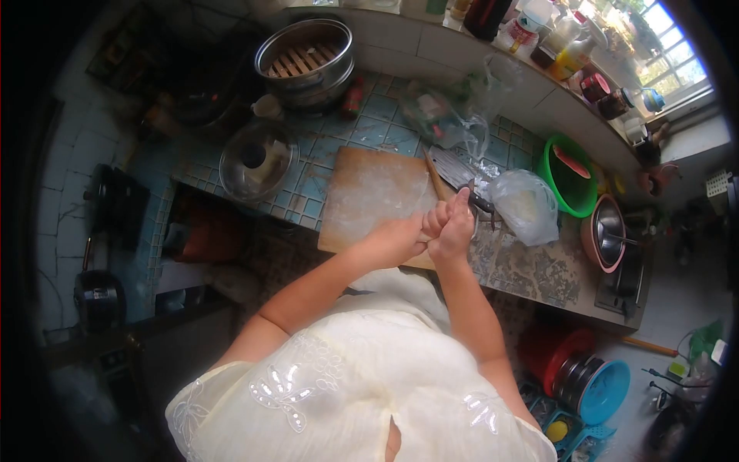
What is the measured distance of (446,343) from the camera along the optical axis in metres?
0.247

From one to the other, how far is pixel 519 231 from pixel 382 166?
416mm

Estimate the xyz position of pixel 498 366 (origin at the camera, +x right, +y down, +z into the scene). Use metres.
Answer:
(0.183, 0.203, 0.305)

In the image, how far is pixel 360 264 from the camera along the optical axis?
0.325 m

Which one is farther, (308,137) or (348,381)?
(308,137)

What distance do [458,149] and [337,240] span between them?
0.453 meters

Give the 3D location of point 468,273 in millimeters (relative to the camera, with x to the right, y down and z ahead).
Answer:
(129, 53, 341)

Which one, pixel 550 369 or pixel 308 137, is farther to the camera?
pixel 550 369

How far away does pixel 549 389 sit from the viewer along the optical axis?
94.0 centimetres

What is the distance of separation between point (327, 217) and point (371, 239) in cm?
31.4

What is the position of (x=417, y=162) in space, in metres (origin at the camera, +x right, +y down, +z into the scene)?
(0.095, -0.212, 0.629)

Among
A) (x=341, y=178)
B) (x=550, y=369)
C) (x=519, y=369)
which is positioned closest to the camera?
(x=341, y=178)

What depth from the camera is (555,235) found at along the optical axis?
0.547 metres

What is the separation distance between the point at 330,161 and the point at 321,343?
1.837ft

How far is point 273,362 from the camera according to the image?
0.597 ft

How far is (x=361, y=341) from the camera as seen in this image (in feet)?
0.738

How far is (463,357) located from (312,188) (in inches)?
22.70

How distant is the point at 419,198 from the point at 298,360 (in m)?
0.521

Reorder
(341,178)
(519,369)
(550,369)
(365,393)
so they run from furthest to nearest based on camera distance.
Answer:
(519,369) > (550,369) > (341,178) > (365,393)

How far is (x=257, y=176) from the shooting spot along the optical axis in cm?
61.6

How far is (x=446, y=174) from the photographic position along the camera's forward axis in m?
0.627

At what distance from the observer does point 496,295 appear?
4.558 ft
